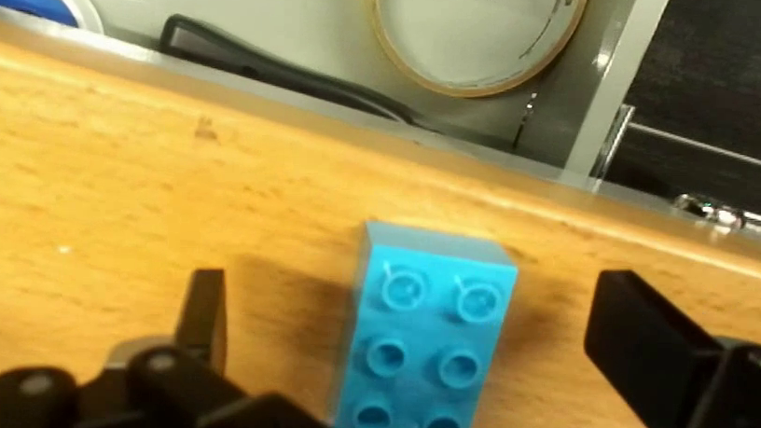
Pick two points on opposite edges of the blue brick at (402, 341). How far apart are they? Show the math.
Real size ≈ 3.6 cm
Edges: (347, 331), (492, 358)
Size in the image = √((492 − 347)² + (358 − 331)²) = 147 px
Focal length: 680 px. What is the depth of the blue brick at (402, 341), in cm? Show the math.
Depth = focal length × real size ÷ size in the image = 680 × 3.6 ÷ 147 = 16.7 cm
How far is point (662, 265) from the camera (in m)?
0.18
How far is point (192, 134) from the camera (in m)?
0.17
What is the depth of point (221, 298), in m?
0.14
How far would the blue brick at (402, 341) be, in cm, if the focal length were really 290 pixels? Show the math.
Depth = focal length × real size ÷ size in the image = 290 × 3.6 ÷ 147 = 7.1 cm
